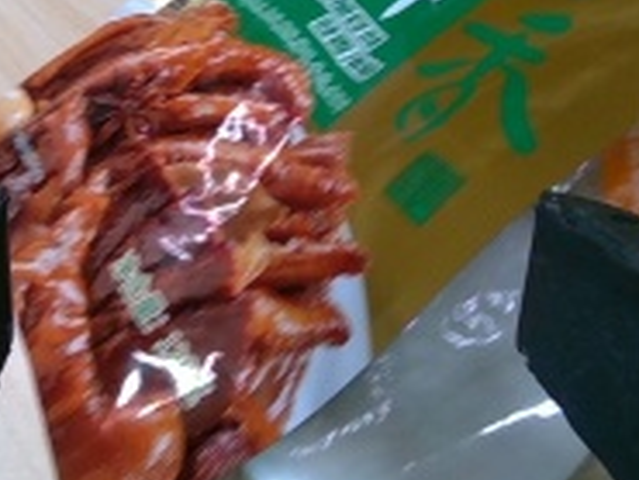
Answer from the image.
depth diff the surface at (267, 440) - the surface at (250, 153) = -4 centimetres
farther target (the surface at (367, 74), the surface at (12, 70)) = the surface at (12, 70)
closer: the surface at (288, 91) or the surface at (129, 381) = the surface at (129, 381)
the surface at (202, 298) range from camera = 17 centimetres
